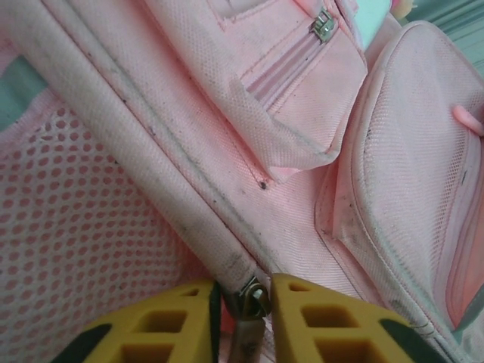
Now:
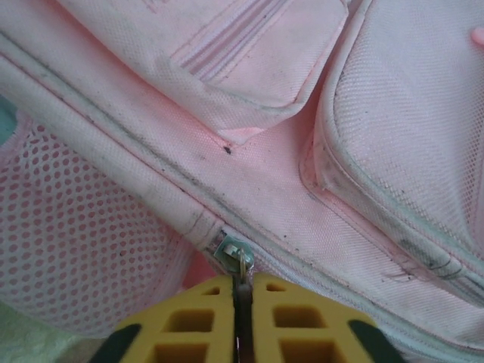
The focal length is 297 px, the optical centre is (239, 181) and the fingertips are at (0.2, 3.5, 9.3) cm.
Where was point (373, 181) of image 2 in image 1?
[388, 246]
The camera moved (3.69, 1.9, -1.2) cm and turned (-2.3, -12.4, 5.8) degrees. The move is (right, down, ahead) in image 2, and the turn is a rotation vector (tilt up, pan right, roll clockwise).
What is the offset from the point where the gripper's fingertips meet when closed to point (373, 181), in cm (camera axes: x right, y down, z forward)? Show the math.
Match in image 1: (388, 246)
Lens distortion: small
Without the rotation = (388, 246) rotated by (2.3, 12.4, -5.8) degrees = (485, 221)
Disparity in x = 485 - 373 = 112 px
Pixels from centre = 485 - 239 = 246 px
Depth = (focal length * move right - pixels from centre * move ahead) / disparity = (297 * 3.69 - 246 * (-1.2)) / 112 = (1095.93 - (-295.2)) / 112 = 1391.13 / 112 = 12.4 cm
Right of the camera = (x - centre x) * depth / focal length = (373 - 239) * 12.4 / 297 = 5.6 cm
Down from the camera = (y - centre y) * depth / focal length = (181 - 181) * 12.4 / 297 = 0.0 cm
Offset = (right, down, depth) - fingertips = (5.6, 0.0, 12.4) - (0.2, 3.5, 9.3) = (5.4, -3.5, 3.1) cm
Between the fingers? no
